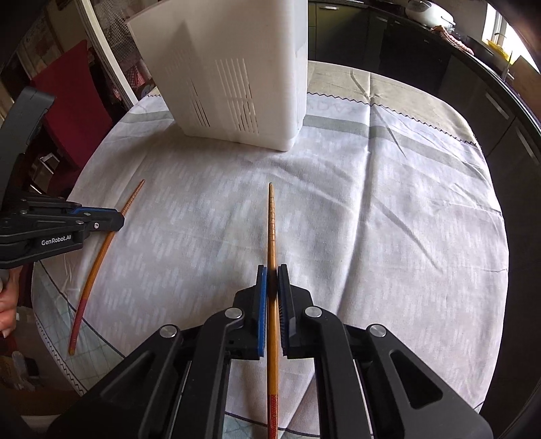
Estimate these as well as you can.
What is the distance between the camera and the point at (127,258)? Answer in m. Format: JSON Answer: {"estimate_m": 0.160}
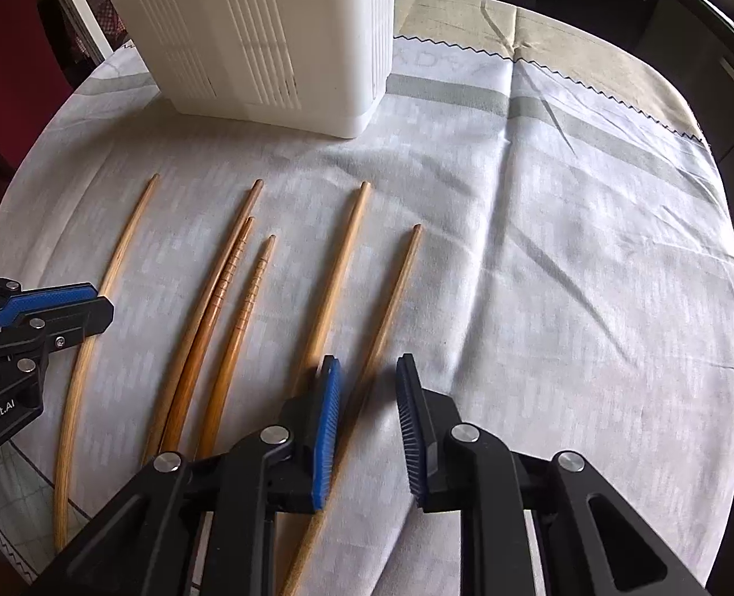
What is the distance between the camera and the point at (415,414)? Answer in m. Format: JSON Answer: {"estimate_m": 0.087}
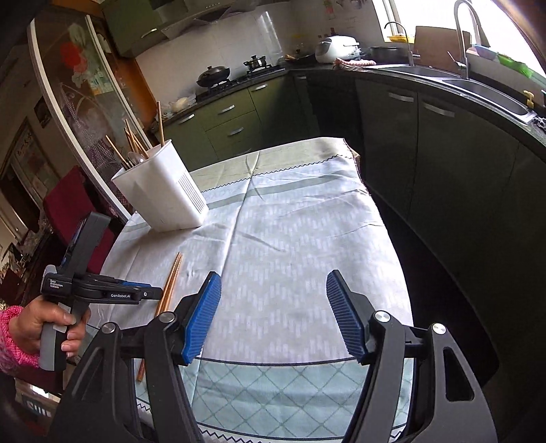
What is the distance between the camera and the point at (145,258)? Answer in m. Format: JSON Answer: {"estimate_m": 0.366}
